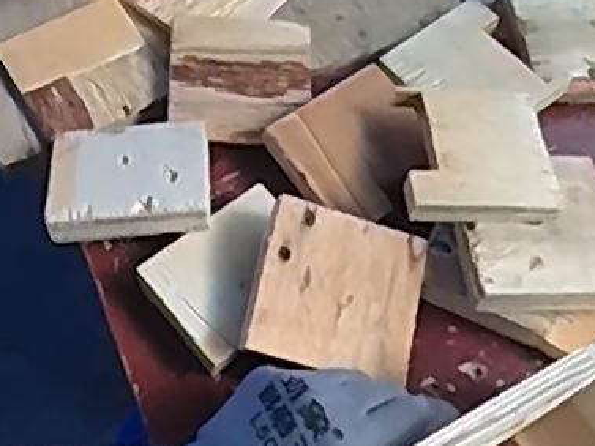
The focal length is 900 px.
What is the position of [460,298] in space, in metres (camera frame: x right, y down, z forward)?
(0.091, 0.042, 0.519)

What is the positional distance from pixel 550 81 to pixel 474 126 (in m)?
0.086

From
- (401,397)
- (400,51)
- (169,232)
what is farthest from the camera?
(400,51)

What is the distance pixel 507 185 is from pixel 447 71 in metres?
0.114

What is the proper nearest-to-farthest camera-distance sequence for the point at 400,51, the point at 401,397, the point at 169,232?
the point at 401,397
the point at 169,232
the point at 400,51

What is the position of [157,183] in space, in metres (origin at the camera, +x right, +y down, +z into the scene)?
(-0.080, -0.023, 0.508)

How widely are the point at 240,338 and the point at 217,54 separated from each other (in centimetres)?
18.8

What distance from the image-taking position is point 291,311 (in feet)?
1.580

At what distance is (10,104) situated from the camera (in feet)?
1.799

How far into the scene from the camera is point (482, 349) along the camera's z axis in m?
0.523

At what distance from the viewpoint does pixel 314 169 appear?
534 millimetres

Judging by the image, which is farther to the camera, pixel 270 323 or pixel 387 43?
pixel 387 43

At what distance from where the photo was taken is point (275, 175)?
1.767 feet

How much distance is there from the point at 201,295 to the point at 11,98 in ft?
0.588

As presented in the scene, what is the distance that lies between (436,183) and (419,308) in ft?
0.229

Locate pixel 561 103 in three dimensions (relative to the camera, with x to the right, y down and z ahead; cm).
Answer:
(17.4, -8.0, 60.2)

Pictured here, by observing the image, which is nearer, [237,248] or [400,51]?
[237,248]

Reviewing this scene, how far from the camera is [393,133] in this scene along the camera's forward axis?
0.542 m

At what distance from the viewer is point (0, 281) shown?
4.219ft

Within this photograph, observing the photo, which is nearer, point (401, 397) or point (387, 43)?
point (401, 397)

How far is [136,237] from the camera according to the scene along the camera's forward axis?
1.656 feet

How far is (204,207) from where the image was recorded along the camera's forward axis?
19.76 inches

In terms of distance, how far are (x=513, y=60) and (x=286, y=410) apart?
0.961 feet
